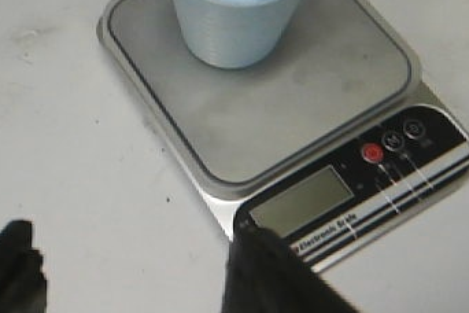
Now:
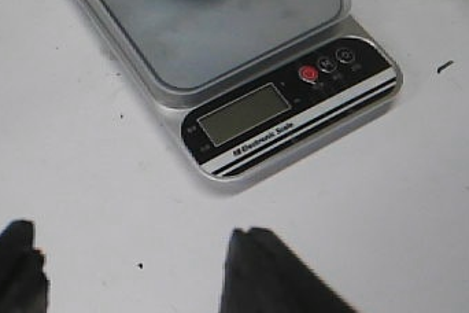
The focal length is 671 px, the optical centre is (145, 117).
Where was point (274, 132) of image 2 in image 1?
[335, 226]
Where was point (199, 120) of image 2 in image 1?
[252, 212]
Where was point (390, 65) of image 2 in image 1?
[464, 138]
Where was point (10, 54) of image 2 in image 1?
[48, 130]
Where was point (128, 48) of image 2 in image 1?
[172, 135]
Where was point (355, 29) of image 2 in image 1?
[426, 96]
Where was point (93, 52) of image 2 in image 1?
[136, 125]
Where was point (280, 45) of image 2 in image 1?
[340, 126]
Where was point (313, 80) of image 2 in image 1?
[377, 161]
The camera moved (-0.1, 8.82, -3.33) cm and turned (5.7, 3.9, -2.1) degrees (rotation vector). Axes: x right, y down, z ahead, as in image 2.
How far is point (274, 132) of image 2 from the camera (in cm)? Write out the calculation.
Same point in image 1: (335, 226)
Lens distortion: small
With the camera's turn undone = (335, 226) rotated by (-5.7, -3.9, 2.1) degrees = (285, 300)
Disparity in y = 300 - 132 = 168 px
Pixels from centre = 300 - 117 = 183 px
Depth = (focal length * move down - pixels from centre * move ahead) / disparity = (671 * 8.82 - 183 * (-3.33)) / 168 = (5918.22 - (-609.39)) / 168 = 6527.61 / 168 = 38.9 cm
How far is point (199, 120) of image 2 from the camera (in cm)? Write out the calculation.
Same point in image 1: (252, 212)
Lens distortion: small
With the camera's turn undone = (252, 212) rotated by (-5.7, -3.9, 2.1) degrees = (202, 283)
Disparity in y = 283 - 120 = 163 px
Pixels from centre = 283 - 117 = 166 px
Depth = (focal length * move down - pixels from centre * move ahead) / disparity = (671 * 8.82 - 166 * (-3.33)) / 163 = (5918.22 - (-552.78)) / 163 = 6471 / 163 = 39.7 cm
